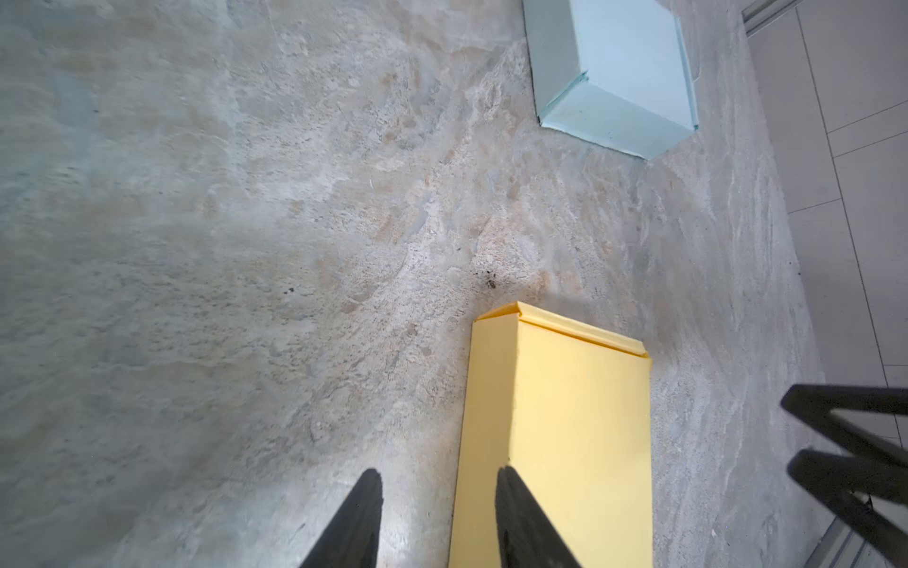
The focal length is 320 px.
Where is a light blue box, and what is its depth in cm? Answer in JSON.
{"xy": [613, 85], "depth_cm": 22.2}
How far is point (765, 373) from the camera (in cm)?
37.7
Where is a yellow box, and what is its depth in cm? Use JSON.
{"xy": [556, 412], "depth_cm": 15.2}
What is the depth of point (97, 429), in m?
0.110
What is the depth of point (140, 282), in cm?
12.1
